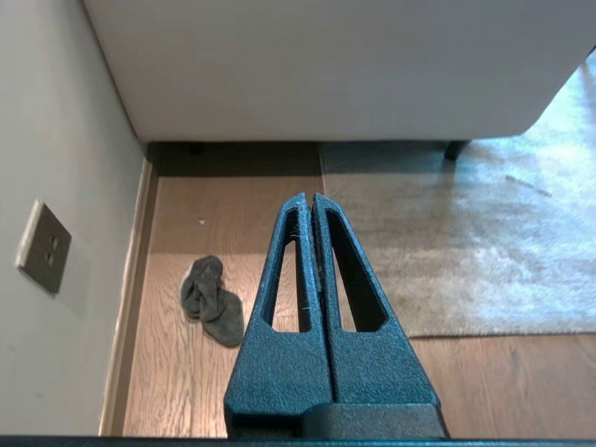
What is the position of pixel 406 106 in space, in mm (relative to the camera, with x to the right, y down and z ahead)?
(207, -223, 797)

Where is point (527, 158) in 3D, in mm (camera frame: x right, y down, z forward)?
(584, -165, 1072)

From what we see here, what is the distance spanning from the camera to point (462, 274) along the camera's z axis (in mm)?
886

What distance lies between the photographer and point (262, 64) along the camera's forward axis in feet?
2.246

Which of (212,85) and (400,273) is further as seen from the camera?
(400,273)

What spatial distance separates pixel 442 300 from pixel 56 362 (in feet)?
2.305

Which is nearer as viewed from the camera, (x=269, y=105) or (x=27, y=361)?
(x=27, y=361)

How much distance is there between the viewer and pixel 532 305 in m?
0.861

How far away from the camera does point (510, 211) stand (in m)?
0.981

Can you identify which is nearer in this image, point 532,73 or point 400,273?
point 532,73

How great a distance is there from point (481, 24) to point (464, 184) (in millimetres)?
433

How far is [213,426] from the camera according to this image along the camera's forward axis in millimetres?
701

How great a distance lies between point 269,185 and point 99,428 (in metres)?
0.602

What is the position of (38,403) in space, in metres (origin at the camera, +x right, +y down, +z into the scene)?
(-0.308, 0.213, 0.455)

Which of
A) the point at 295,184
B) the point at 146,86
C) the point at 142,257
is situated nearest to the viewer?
the point at 146,86

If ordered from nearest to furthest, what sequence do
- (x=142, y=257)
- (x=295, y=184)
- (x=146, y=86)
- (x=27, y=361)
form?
(x=27, y=361), (x=146, y=86), (x=142, y=257), (x=295, y=184)

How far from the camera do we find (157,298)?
0.811 m

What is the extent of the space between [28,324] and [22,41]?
0.311 metres

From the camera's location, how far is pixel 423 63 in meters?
0.714

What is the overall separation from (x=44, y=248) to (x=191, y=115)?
1.310ft

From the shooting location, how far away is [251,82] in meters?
0.716

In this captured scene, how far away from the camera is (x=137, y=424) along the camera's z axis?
691 millimetres

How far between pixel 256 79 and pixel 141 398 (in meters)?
0.606
